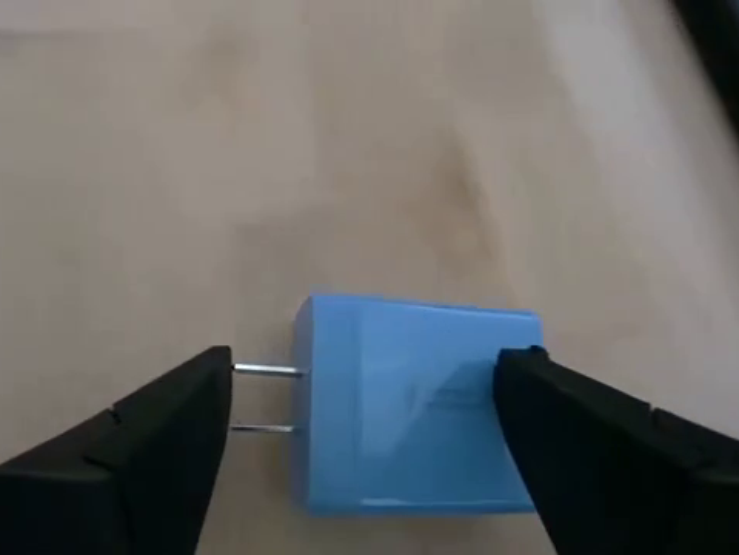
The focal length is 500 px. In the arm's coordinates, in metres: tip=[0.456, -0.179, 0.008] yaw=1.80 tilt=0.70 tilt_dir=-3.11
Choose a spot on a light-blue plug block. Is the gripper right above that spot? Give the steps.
Light-blue plug block: at (422, 404)
Spot straight below the gripper: (360, 365)
Error right in the picture ≈ 0.012 m
Error up in the picture ≈ -0.009 m
Picture right, in the arm's axes = (cos(yaw), sin(yaw)) = (cos(1.80), sin(1.80)) = (-0.227, 0.974)
Picture up, in the arm's axes = (-sin(yaw), cos(yaw)) = (-0.974, -0.227)
Move = error right · picture right + error up · picture up = 0.012 · (-0.227, 0.974) + (-0.009) · (-0.974, -0.227) = (0.006, 0.014) m
Target = tip + move = (0.456, -0.179) + (0.006, 0.014) = (0.462, -0.165) m
Distance to move = √(0.006² + 0.014²) = 0.015 m
Lined up (within 0.02 m)? 0.015 < 0.02, so yes
